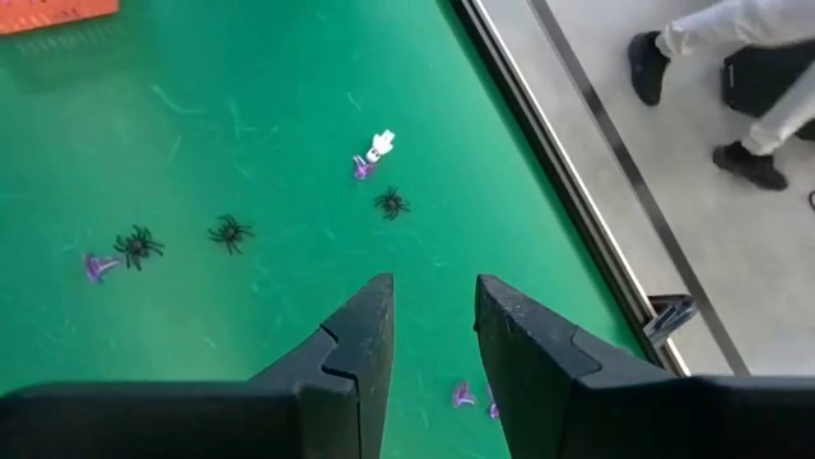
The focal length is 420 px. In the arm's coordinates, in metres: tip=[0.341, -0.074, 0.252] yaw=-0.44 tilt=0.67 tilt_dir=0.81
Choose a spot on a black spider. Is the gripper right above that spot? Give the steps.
Black spider: at (136, 244)
Spot straight below the gripper: (344, 329)
Gap right in the picture ≈ -0.165 m
Gap up in the picture ≈ 0.062 m
Picture right, in the arm's axes = (cos(yaw), sin(yaw)) = (cos(-0.44), sin(-0.44)) = (0.905, -0.426)
Picture up, in the arm's axes = (-sin(yaw), cos(yaw)) = (0.426, 0.905)
Move = gap right × picture right + gap up × picture up = -0.165 × (0.905, -0.426) + 0.062 × (0.426, 0.905) = (-0.123, 0.126) m
New position = tip + move = (0.341, -0.074) + (-0.123, 0.126) = (0.218, 0.052) m
Distance to move = √((-0.123)² + 0.126²) = 0.176 m
Lined up (within 0.02 m)? 0.176 ≥ 0.02, so no
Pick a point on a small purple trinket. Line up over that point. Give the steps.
Small purple trinket: at (462, 395)
Spot straight below the gripper: (344, 329)
Gap right in the picture ≈ 0.108 m
Gap up in the picture ≈ -0.056 m
Picture right, in the arm's axes = (cos(yaw), sin(yaw)) = (cos(-0.44), sin(-0.44)) = (0.905, -0.426)
Picture up, in the arm's axes = (-sin(yaw), cos(yaw)) = (0.426, 0.905)
Move = gap right × picture right + gap up × picture up = 0.108 × (0.905, -0.426) + (-0.056) × (0.426, 0.905) = (0.074, -0.097) m
New position = tip + move = (0.341, -0.074) + (0.074, -0.097) = (0.415, -0.171) m
Distance to move = √(0.074² + (-0.097)²) = 0.122 m
Lined up before moving (within 0.02 m)? 0.122 ≥ 0.02, so no
